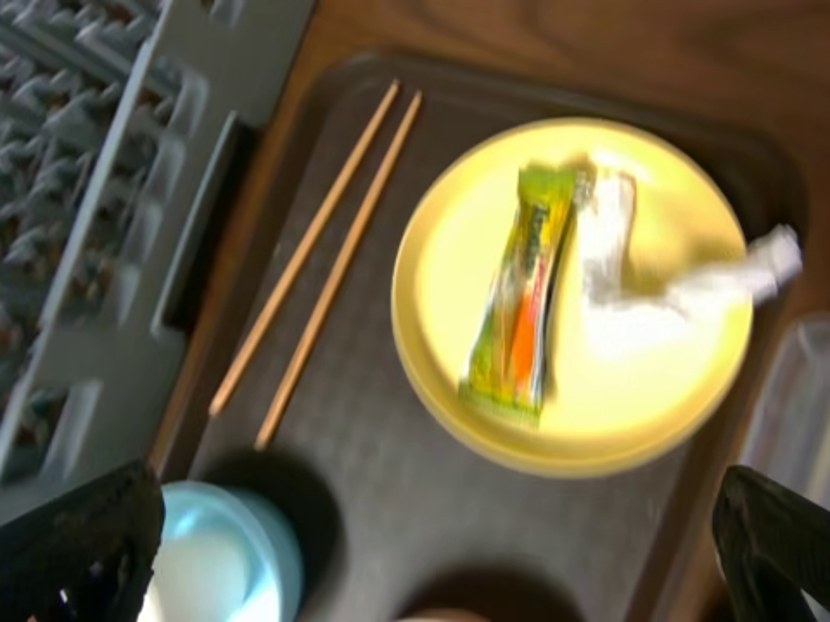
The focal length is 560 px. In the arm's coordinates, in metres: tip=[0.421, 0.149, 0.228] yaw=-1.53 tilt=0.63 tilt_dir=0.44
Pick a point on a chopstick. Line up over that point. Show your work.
Chopstick: at (344, 256)
Spot straight below the gripper: (545, 430)
Gap right in the image ~ -0.120 m
Gap up in the image ~ 0.104 m
Image right, in the arm's axes = (cos(yaw), sin(yaw)) = (cos(-1.53), sin(-1.53)) = (0.041, -0.999)
Image up, in the arm's axes = (-sin(yaw), cos(yaw)) = (0.999, 0.041)
Move = gap right * image right + gap up * image up = -0.120 * (0.041, -0.999) + 0.104 * (0.999, 0.041) = (0.099, 0.124) m
New position = tip + move = (0.421, 0.149) + (0.099, 0.124) = (0.520, 0.273) m
Distance to move = sqrt(0.099**2 + 0.124**2) = 0.159 m
Lined up before the move (within 0.02 m)? 0.159 >= 0.02, so no
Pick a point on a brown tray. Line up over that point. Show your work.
Brown tray: at (441, 512)
Spot straight below the gripper: (545, 430)
Gap right in the image ~ -0.060 m
Gap up in the image ~ -0.048 m
Image right, in the arm's axes = (cos(yaw), sin(yaw)) = (cos(-1.53), sin(-1.53)) = (0.041, -0.999)
Image up, in the arm's axes = (-sin(yaw), cos(yaw)) = (0.999, 0.041)
Move = gap right * image right + gap up * image up = -0.060 * (0.041, -0.999) + (-0.048) * (0.999, 0.041) = (-0.050, 0.058) m
New position = tip + move = (0.421, 0.149) + (-0.050, 0.058) = (0.371, 0.207) m
Distance to move = sqrt((-0.050)**2 + 0.058**2) = 0.077 m
Lined up before the move (within 0.02 m)? 0.077 >= 0.02, so no
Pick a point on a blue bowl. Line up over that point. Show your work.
Blue bowl: at (215, 510)
Spot straight below the gripper: (545, 430)
Gap right in the image ~ -0.179 m
Gap up in the image ~ -0.046 m
Image right, in the arm's axes = (cos(yaw), sin(yaw)) = (cos(-1.53), sin(-1.53)) = (0.041, -0.999)
Image up, in the arm's axes = (-sin(yaw), cos(yaw)) = (0.999, 0.041)
Move = gap right * image right + gap up * image up = -0.179 * (0.041, -0.999) + (-0.046) * (0.999, 0.041) = (-0.053, 0.177) m
New position = tip + move = (0.421, 0.149) + (-0.053, 0.177) = (0.368, 0.326) m
Distance to move = sqrt((-0.053)**2 + 0.177**2) = 0.185 m
Lined up before the move (within 0.02 m)? 0.185 >= 0.02, so no
